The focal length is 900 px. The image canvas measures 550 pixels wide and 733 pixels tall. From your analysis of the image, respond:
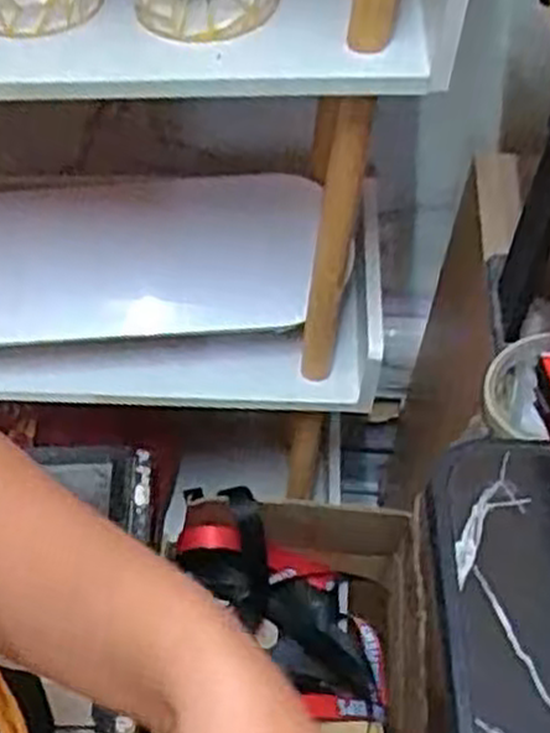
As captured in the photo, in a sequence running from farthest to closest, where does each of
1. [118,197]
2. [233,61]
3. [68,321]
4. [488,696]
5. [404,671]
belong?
[68,321], [118,197], [404,671], [233,61], [488,696]

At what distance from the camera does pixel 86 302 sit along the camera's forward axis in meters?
0.981

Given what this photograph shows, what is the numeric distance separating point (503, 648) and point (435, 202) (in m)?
0.828

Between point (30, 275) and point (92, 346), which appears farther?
point (30, 275)

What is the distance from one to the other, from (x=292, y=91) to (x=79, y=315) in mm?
432

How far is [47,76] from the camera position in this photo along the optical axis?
2.032ft

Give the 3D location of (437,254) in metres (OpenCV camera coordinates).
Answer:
(0.206, -0.139, 1.256)

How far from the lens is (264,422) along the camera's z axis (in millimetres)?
1113

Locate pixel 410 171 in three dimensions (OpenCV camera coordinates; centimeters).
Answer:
(14.6, -21.4, 109.8)

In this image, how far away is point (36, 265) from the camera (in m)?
0.975

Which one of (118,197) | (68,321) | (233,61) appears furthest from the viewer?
(68,321)

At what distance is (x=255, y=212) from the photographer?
2.753ft

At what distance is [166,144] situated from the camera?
111.3 centimetres

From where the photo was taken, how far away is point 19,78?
0.617 metres

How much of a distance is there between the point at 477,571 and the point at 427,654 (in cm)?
42.8

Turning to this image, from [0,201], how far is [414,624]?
59.4cm

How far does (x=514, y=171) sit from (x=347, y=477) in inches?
20.02

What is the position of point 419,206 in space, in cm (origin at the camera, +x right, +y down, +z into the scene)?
(16.7, -18.6, 116.4)

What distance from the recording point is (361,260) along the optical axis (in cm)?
78.1

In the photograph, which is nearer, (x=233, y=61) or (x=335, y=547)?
(x=233, y=61)

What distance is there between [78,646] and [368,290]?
1.716 feet

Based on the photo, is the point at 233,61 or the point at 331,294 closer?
the point at 233,61

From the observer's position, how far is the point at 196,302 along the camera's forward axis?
2.980ft
